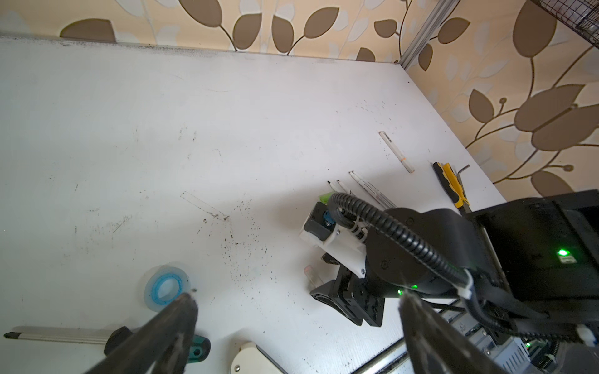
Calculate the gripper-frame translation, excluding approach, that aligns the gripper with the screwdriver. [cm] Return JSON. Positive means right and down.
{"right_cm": -26.6, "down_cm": 16.3}

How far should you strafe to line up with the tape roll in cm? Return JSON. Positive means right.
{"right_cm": -17.9}

